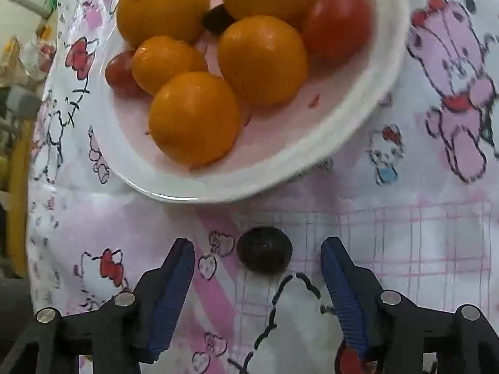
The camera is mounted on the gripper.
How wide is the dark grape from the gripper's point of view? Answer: My estimate is 25 mm.
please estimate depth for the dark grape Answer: 122 mm, roughly.
